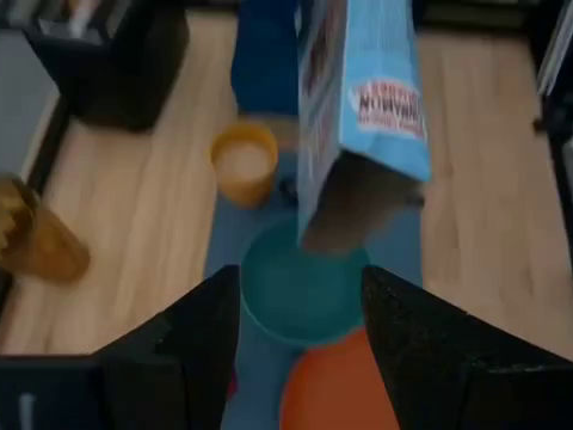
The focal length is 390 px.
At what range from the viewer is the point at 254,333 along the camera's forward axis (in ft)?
1.52

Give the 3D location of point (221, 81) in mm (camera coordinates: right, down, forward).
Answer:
(-104, -211, 610)

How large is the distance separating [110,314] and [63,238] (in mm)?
112

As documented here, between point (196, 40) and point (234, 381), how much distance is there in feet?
1.75

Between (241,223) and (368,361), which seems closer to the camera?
(368,361)

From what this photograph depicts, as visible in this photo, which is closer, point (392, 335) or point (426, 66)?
point (392, 335)

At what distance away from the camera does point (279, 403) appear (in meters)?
0.44

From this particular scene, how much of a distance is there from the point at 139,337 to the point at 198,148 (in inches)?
20.44

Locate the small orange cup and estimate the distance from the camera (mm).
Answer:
[244,161], 463 mm

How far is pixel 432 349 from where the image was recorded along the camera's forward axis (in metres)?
0.07

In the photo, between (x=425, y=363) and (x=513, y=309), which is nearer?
(x=425, y=363)

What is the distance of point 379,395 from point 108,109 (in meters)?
0.50

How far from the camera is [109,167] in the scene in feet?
1.76

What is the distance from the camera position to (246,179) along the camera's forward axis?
446mm

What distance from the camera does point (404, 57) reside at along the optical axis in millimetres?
207

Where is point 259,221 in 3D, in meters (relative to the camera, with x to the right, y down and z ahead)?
(-0.037, 0.009, 0.521)

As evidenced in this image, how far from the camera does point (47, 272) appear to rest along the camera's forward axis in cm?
41.4

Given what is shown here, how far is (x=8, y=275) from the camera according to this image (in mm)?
465
